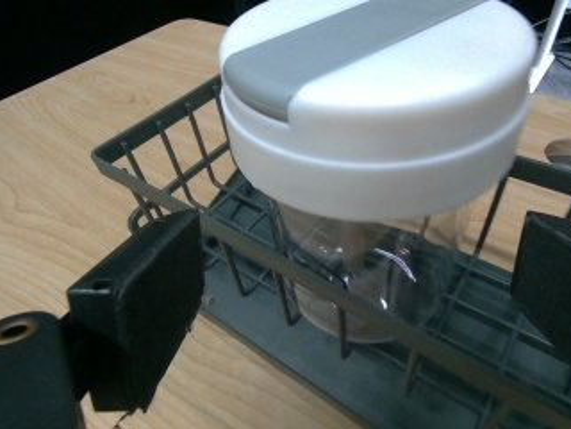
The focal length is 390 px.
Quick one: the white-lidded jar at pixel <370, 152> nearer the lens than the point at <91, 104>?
yep
